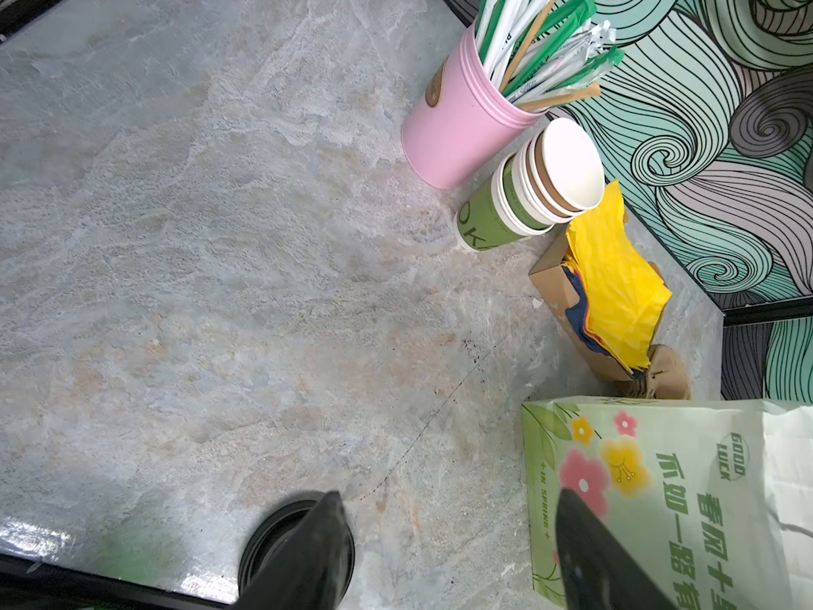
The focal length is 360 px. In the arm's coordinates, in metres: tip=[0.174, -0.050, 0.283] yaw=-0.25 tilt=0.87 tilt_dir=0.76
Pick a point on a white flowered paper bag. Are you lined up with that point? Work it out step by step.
White flowered paper bag: pixel (690, 475)
Going straight down, the gripper lands at: (287, 423)
Offset right in the picture ≈ 0.285 m
Offset up in the picture ≈ -0.040 m
Picture right, in the arm's axes = (cos(yaw), sin(yaw)) = (cos(-0.25), sin(-0.25)) = (0.969, -0.247)
Picture up, in the arm's axes = (-sin(yaw), cos(yaw)) = (0.247, 0.969)
Move = offset right * picture right + offset up * picture up = 0.285 * (0.969, -0.247) + (-0.040) * (0.247, 0.969) = (0.266, -0.109) m
Target = tip + move = (0.174, -0.050) + (0.266, -0.109) = (0.440, -0.159) m
Length of the move = sqrt(0.266^2 + (-0.109)^2) = 0.287 m
Lined up (within 0.02 m)? 0.287 >= 0.02, so no
